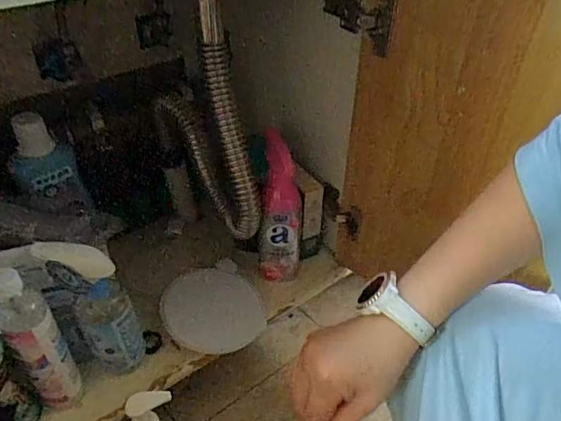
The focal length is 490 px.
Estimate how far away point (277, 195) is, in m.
0.701
